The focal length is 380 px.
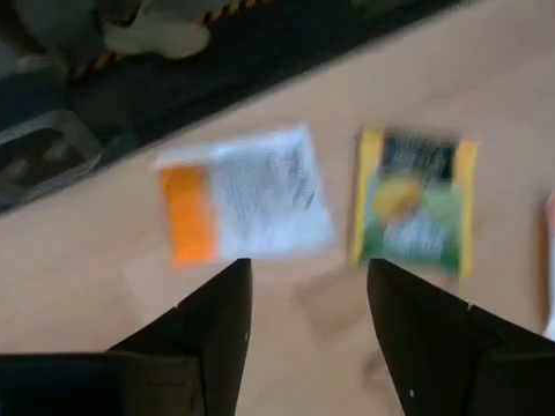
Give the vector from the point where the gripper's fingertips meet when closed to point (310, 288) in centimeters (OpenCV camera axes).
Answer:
(0.5, 2.1, 8.0)

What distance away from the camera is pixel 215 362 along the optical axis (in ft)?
0.219

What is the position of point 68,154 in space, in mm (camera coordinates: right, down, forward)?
(-91, -24, 166)

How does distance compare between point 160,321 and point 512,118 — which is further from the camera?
point 512,118

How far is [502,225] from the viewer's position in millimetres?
206

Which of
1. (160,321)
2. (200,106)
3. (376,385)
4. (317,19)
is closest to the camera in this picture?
(160,321)

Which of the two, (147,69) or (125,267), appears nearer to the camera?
(125,267)

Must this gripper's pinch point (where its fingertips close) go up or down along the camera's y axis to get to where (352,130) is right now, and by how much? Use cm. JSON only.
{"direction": "up", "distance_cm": 6.3}

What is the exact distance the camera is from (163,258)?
0.612ft

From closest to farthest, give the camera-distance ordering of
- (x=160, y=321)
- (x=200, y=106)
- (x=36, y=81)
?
(x=160, y=321), (x=36, y=81), (x=200, y=106)

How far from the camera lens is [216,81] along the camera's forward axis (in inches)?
8.33

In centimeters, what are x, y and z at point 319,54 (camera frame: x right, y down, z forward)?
(2.5, -9.0, 22.1)

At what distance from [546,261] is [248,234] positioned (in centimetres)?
16.3

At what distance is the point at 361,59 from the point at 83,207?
0.571ft

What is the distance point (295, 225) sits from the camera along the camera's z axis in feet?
0.642

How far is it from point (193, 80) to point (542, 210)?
20.9 centimetres

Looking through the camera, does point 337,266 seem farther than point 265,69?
No

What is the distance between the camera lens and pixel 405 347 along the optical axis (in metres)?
0.082

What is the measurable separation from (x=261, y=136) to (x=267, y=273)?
0.073 meters

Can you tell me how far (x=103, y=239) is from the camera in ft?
0.611

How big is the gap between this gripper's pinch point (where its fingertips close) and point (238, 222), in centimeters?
9.1

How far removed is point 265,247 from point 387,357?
0.351ft

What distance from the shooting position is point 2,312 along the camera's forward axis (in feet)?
0.573

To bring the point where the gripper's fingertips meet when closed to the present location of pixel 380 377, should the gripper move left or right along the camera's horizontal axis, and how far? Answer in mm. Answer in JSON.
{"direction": "right", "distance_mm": 38}

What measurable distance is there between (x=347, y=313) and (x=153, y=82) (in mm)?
162

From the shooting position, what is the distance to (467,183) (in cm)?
21.0

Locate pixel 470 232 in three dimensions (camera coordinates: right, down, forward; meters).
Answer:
(0.104, 0.014, 0.203)
